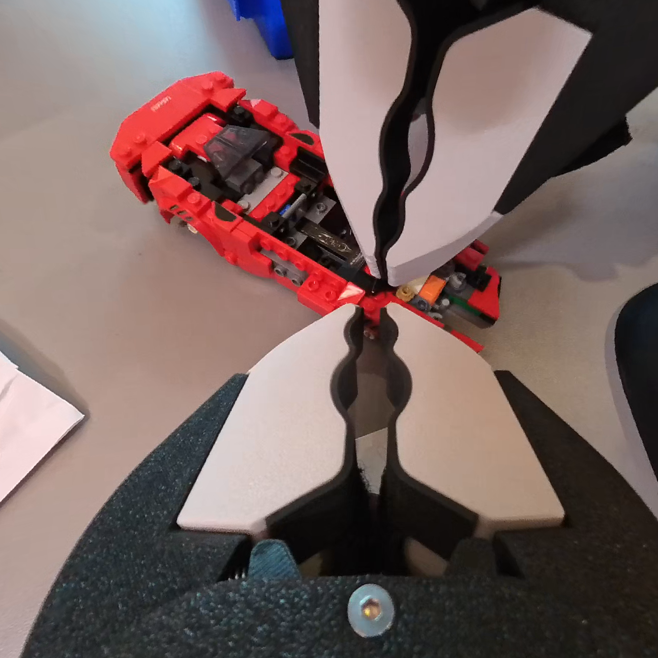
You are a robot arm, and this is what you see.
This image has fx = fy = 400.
Q: Which is closer to the camera if you compare the spot at pixel [628, 441] and the spot at pixel [544, 201]? Answer in a sentence.
A: Between the spot at pixel [628, 441] and the spot at pixel [544, 201], the one closer to the camera is the spot at pixel [628, 441].
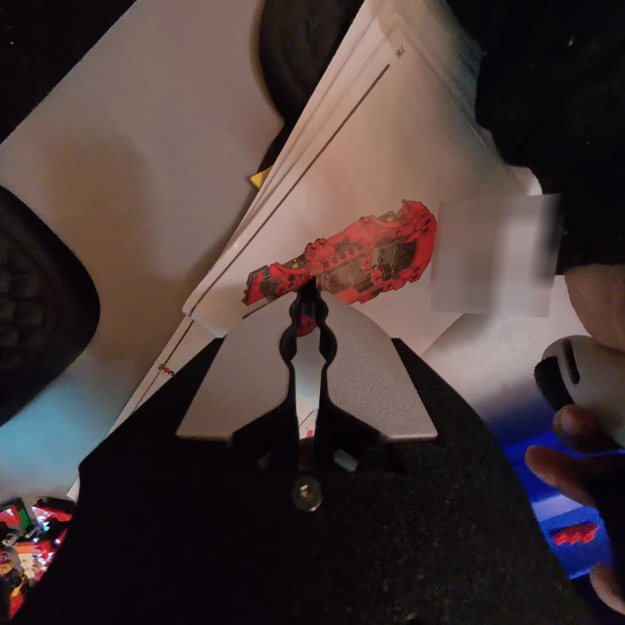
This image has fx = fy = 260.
Q: Which is closer to the camera if you compare the spot at pixel [492, 586] and the spot at pixel [82, 195]? Answer in a sentence.
A: Between the spot at pixel [492, 586] and the spot at pixel [82, 195], the one closer to the camera is the spot at pixel [492, 586].
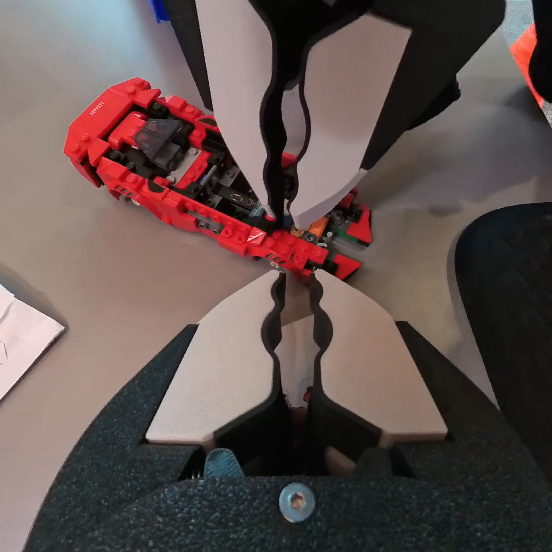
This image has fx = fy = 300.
Q: Which is closer to the camera if you compare the spot at pixel [48, 209] and the spot at pixel [436, 0]? Answer in a sentence.
A: Between the spot at pixel [48, 209] and the spot at pixel [436, 0], the one closer to the camera is the spot at pixel [436, 0].
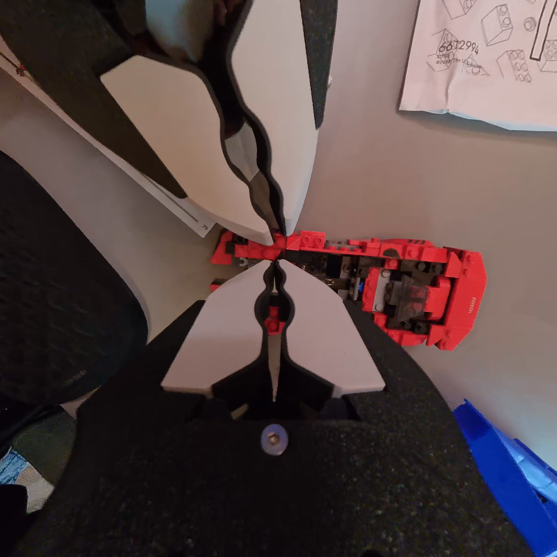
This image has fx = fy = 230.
Q: Which is closer to the camera if you compare the spot at pixel [353, 397] and the spot at pixel [382, 265]? Answer in a sentence.
A: Between the spot at pixel [353, 397] and the spot at pixel [382, 265], the one closer to the camera is the spot at pixel [353, 397].
